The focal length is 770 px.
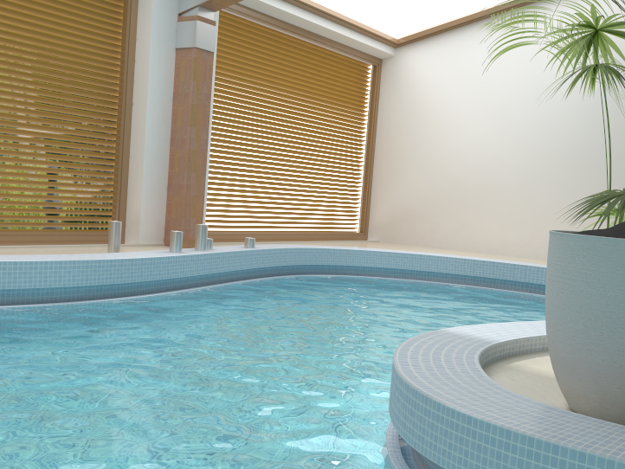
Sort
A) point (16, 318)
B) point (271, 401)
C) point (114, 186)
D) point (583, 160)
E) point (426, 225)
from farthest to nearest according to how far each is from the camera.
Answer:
1. point (426, 225)
2. point (583, 160)
3. point (114, 186)
4. point (16, 318)
5. point (271, 401)

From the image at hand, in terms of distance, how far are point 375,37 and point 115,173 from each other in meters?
5.32

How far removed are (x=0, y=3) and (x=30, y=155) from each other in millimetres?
1452

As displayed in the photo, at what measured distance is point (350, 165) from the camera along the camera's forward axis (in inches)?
502

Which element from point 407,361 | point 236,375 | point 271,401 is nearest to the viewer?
point 407,361

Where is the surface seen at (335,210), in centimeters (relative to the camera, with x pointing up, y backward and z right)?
(38, -1245, 37)

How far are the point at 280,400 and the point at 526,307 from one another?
4707mm

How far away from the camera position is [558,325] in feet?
8.75

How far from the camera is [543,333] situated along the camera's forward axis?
399cm

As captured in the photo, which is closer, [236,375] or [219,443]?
[219,443]

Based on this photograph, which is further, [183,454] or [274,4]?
[274,4]

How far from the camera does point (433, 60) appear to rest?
12.2 m

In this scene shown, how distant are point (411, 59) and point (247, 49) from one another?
3281 millimetres

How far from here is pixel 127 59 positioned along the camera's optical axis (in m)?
8.30

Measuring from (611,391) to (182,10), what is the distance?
7.09 metres

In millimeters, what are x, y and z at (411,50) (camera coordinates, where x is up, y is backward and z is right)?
(2961, -12452, 1597)

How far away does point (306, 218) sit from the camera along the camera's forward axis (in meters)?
11.8

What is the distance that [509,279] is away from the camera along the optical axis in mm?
9065

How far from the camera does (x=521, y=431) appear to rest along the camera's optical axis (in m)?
2.19

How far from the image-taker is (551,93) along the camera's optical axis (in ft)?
36.7

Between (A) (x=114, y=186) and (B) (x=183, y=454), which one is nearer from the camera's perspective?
(B) (x=183, y=454)

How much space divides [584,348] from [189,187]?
6.42 metres

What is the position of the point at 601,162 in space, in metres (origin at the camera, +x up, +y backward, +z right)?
(1.01, -10.80, 4.05)
